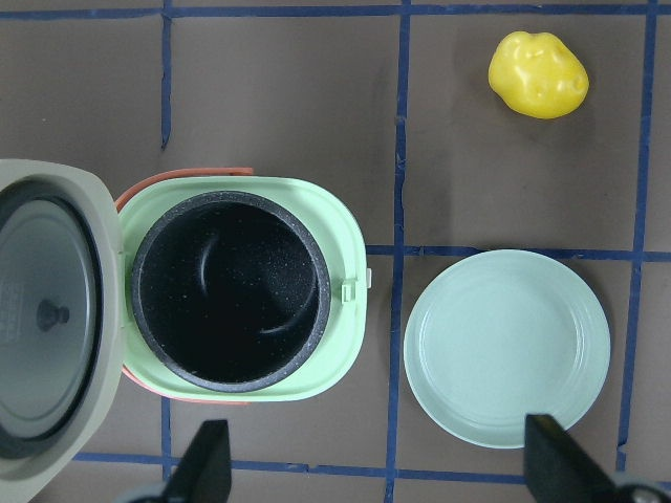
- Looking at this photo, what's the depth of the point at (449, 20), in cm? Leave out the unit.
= 48.1
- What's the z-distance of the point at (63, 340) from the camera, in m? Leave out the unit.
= 0.294
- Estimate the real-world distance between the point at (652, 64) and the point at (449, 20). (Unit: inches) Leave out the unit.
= 8.0
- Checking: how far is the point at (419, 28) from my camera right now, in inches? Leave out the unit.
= 19.0
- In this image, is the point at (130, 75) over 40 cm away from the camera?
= Yes
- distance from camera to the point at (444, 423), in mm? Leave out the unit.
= 493
